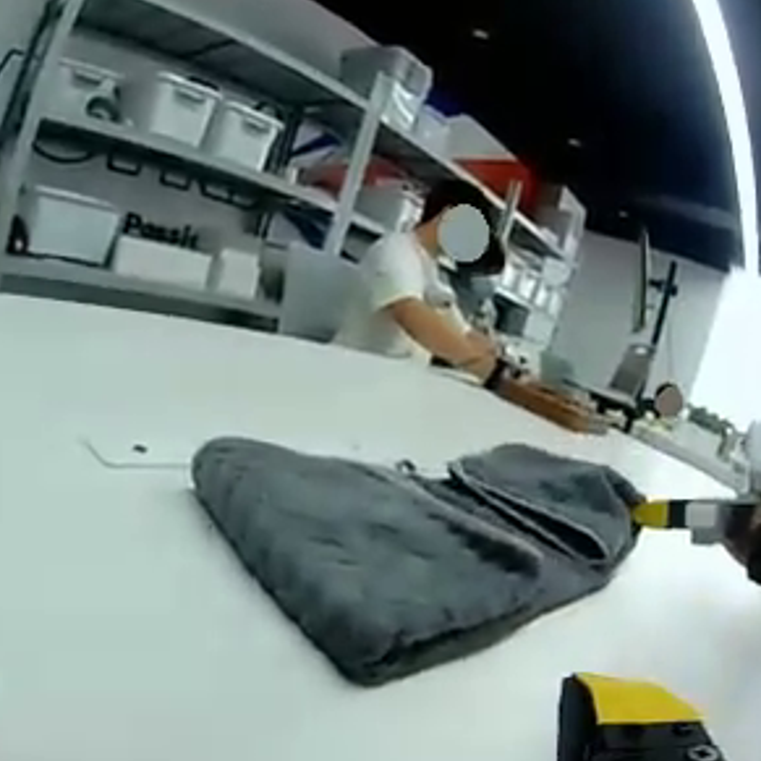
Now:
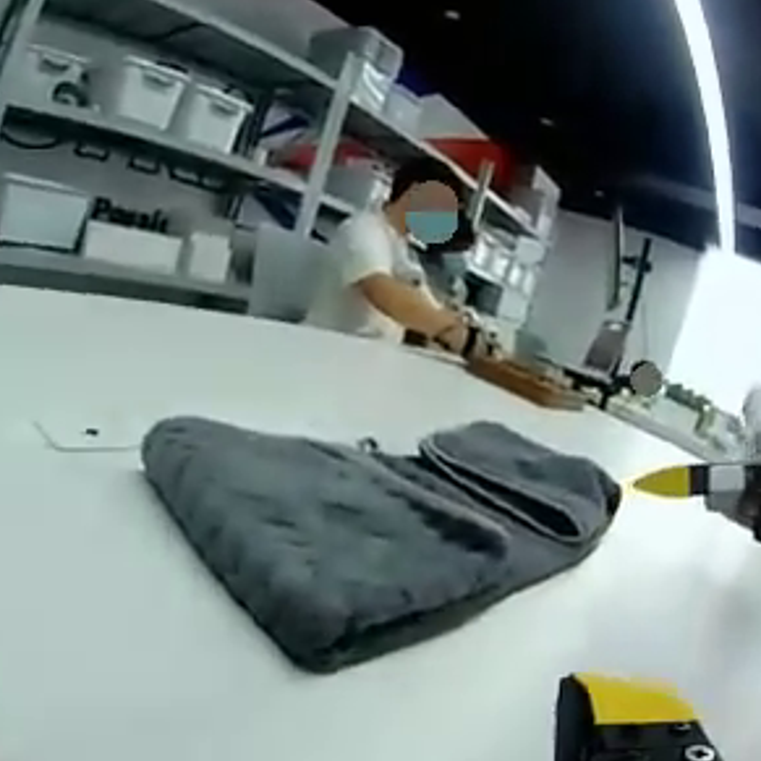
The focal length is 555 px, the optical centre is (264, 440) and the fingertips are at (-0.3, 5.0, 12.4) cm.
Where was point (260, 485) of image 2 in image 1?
[307, 505]
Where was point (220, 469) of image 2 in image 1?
[269, 489]
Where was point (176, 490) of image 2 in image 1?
[226, 509]
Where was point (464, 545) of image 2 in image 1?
[501, 565]
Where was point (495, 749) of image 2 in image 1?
out of view
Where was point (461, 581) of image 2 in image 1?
[498, 601]
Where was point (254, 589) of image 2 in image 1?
[306, 606]
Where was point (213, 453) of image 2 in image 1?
[262, 474]
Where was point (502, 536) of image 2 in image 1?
[536, 557]
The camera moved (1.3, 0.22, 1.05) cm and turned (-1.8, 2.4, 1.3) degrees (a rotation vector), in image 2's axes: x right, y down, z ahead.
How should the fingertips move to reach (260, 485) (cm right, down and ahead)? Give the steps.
Match in image 1: (307, 505)
Lens distortion: small
Corrected for the turn = (307, 505) rotated by (1.8, -2.4, -1.3) degrees = (285, 487)
Parallax in x = 285 − 260 = 25 px
Pixels from centre = 285 − 264 = 21 px
Depth = (focal length × move right − pixels from centre × move ahead) / parallax = (555 × 1.3 − 21 × 1.05) / 25 = (721.5 − 22.05) / 25 = 699.45 / 25 = 28.0 cm
Right of the camera = (x − centre x) × depth / focal length = (260 − 264) × 28.0 / 555 = -0.2 cm
Down from the camera = (y − centre y) × depth / focal length = (485 − 440) × 28.0 / 555 = 2.3 cm
Offset = (right, down, depth) − fingertips = (-0.2, 2.3, 28.0) − (-0.3, 5.0, 12.4) = (0.1, -2.7, 15.6) cm
Between the fingers? no
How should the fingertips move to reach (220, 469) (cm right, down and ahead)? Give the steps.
Match in image 1: (269, 489)
Lens distortion: small
Corrected for the turn = (269, 489) rotated by (1.8, -2.4, -1.3) degrees = (247, 472)
Parallax in x = 247 − 220 = 27 px
Pixels from centre = 247 − 264 = -17 px
Depth = (focal length × move right − pixels from centre × move ahead) / parallax = (555 × 1.3 − (-17) × 1.05) / 27 = (721.5 − (-17.85)) / 27 = 739.35 / 27 = 27.4 cm
Right of the camera = (x − centre x) × depth / focal length = (220 − 264) × 27.4 / 555 = -2.2 cm
Down from the camera = (y − centre y) × depth / focal length = (469 − 440) × 27.4 / 555 = 1.4 cm
Offset = (right, down, depth) − fingertips = (-2.2, 1.4, 27.4) − (-0.3, 5.0, 12.4) = (-1.9, -3.6, 15.0) cm
Between the fingers? no
